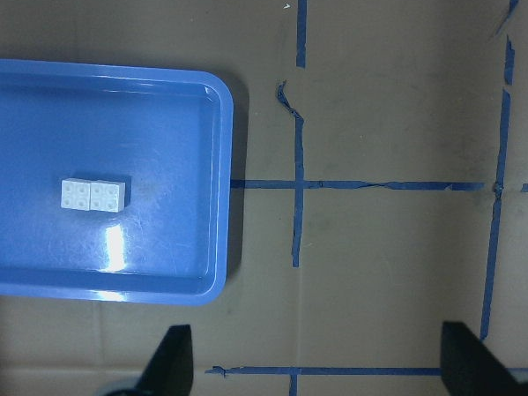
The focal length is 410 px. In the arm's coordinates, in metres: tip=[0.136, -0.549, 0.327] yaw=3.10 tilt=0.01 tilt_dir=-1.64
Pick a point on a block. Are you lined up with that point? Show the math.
Block: at (75, 189)
Going straight down, the gripper lands at: (295, 209)
Gap right in the image: about -0.249 m
Gap up in the image: about 0.032 m
Image right, in the arm's axes = (cos(yaw), sin(yaw)) = (cos(3.10), sin(3.10)) = (-0.999, 0.042)
Image up, in the arm's axes = (-sin(yaw), cos(yaw)) = (-0.042, -0.999)
Move = gap right * image right + gap up * image up = -0.249 * (-0.999, 0.042) + 0.032 * (-0.042, -0.999) = (0.247, -0.042) m
Target = tip + move = (0.136, -0.549) + (0.247, -0.042) = (0.383, -0.591) m
Length of the move = sqrt(0.247^2 + (-0.042)^2) = 0.251 m
Lined up (within 0.02 m)? 0.251 >= 0.02, so no
